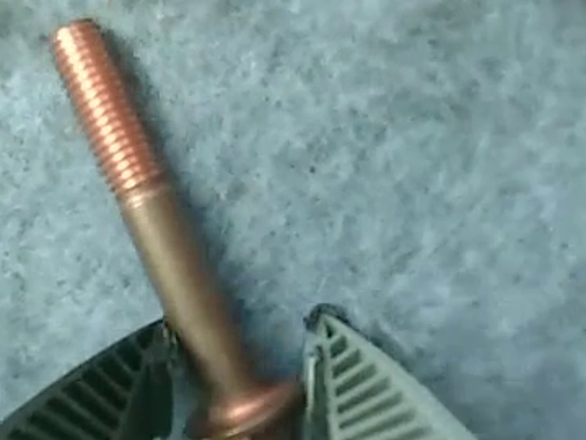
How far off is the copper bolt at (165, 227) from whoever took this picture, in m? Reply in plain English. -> The estimated depth of the copper bolt at (165, 227) from the camera is 0.122 meters.
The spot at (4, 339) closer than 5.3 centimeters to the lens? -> No.
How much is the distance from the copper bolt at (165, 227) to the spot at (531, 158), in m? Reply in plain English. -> The distance from the copper bolt at (165, 227) to the spot at (531, 158) is 0.061 meters.
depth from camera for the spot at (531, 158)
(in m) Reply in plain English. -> The spot at (531, 158) sits 0.125 meters from the camera.
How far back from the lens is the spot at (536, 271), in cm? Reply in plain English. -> The spot at (536, 271) lies at roughly 12.9 centimeters from the camera.
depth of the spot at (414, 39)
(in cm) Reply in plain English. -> The spot at (414, 39) lies at roughly 12.2 centimeters from the camera.
